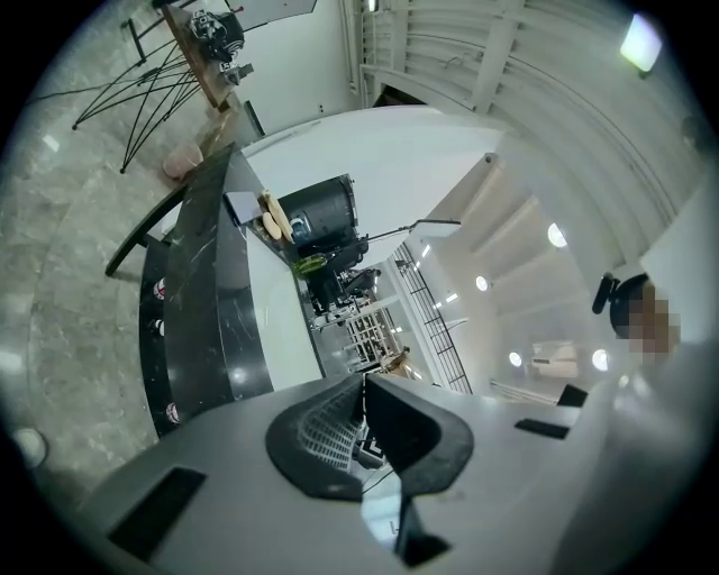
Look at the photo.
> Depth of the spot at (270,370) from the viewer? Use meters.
Its depth is about 0.26 metres.
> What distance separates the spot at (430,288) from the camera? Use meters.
The depth is 6.75 metres.
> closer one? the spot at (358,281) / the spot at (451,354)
The spot at (358,281), I think.
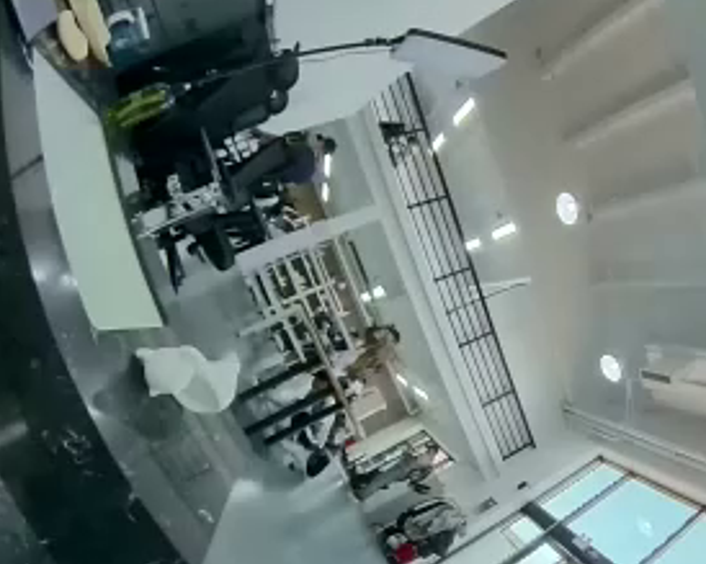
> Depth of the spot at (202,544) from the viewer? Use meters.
Its depth is about 0.48 metres.
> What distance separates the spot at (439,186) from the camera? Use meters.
The depth is 7.08 metres.
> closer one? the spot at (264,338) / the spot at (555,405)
The spot at (264,338), I think.
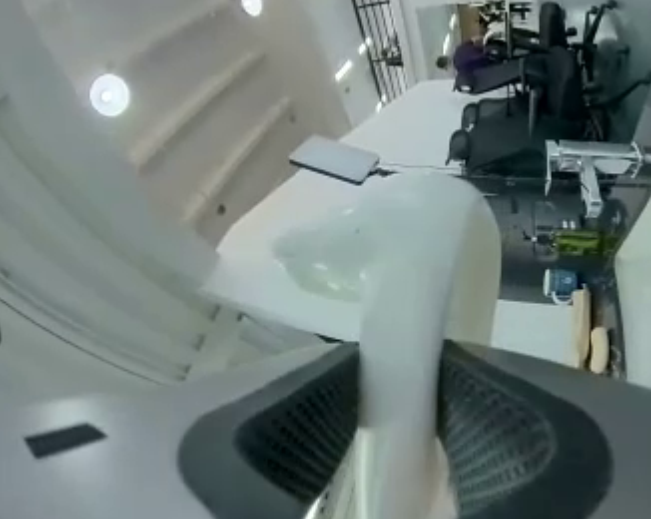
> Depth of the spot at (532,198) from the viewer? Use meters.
Its depth is about 1.43 metres.
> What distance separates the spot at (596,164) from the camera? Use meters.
The depth is 0.38 metres.
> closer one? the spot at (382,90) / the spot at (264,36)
The spot at (264,36), I think.
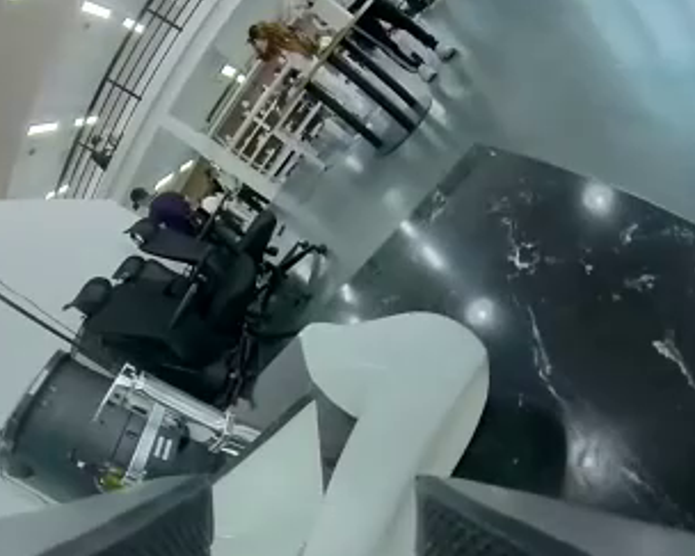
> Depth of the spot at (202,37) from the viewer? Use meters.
Its depth is about 4.59 metres.
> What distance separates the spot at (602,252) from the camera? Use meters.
The depth is 0.18 metres.
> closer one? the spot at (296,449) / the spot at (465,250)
The spot at (465,250), I think.
